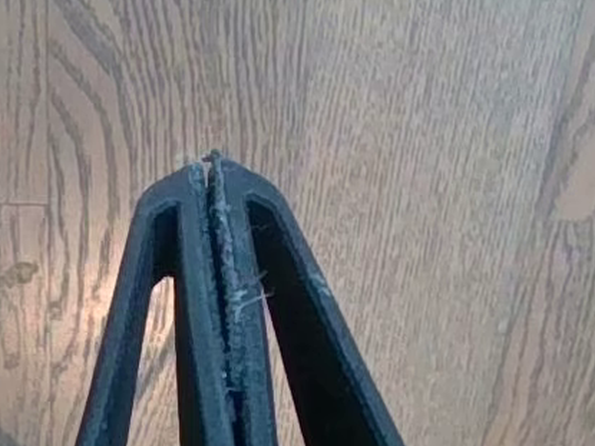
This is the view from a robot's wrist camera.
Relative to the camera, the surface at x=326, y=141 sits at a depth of 462 mm.
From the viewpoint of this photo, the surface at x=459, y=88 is 461 mm away.
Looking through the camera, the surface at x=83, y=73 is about 432 mm away.
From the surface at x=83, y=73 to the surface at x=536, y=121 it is 220 mm.
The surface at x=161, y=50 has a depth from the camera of 433 mm.
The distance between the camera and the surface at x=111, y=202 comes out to 460 mm.
